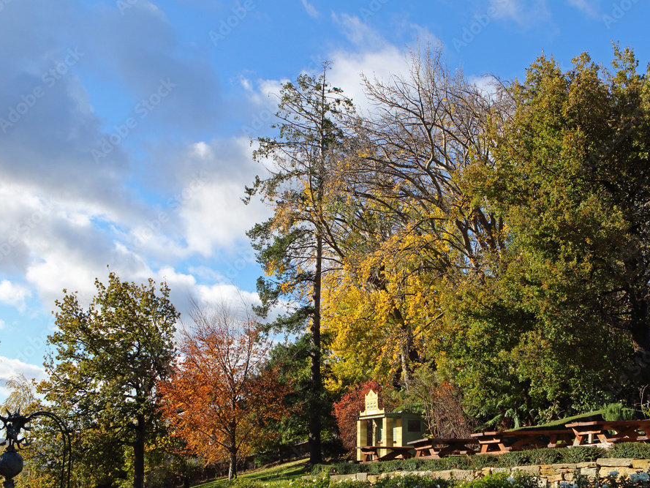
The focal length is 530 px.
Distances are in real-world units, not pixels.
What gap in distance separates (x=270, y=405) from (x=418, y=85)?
11.9 metres

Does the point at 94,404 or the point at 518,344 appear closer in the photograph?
the point at 518,344

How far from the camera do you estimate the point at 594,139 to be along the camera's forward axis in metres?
13.0

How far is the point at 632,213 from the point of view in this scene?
12663mm

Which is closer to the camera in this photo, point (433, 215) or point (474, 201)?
point (474, 201)

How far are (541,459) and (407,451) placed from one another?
491 centimetres

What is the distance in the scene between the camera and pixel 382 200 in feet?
64.4

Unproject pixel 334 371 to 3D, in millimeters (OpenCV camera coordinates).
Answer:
(507, 6741, 27874)

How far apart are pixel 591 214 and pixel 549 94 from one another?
3.54 metres

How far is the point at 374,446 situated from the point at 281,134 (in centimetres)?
1561

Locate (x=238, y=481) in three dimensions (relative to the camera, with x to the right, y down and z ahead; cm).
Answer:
(-245, 672, 1494)

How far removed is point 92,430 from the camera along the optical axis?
1822 centimetres

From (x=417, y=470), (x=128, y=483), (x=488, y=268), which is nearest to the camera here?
(x=417, y=470)

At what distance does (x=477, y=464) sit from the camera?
32.6 feet

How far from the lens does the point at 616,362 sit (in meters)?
13.5

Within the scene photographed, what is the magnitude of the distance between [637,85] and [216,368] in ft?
48.2

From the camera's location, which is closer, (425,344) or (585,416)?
(585,416)

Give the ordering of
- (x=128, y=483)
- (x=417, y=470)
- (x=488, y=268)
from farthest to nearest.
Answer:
(x=128, y=483) > (x=488, y=268) > (x=417, y=470)

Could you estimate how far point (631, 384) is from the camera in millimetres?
14279

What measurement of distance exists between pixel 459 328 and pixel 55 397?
1400 cm

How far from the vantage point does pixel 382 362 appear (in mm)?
23526

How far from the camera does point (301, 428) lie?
2763cm

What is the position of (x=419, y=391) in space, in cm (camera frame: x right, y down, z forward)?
(313, 487, 1742)
